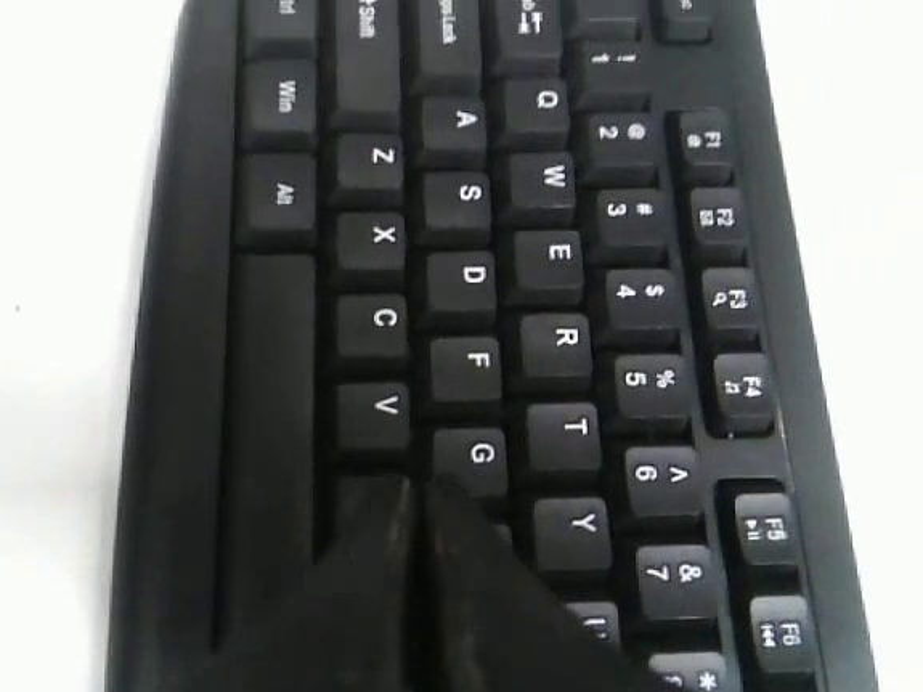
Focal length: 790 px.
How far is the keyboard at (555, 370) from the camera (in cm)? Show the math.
Real size ≈ 14.5 cm
Endpoints: (137, 345), (821, 387)
Size in the image = √((821 - 137)² + (387 - 345)²) = 685 px
Depth = focal length × real size / size in the image = 790 × 14.5 / 685 = 16.7 cm
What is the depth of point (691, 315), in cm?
17.0
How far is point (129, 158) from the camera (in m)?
0.192
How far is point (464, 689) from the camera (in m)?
0.062
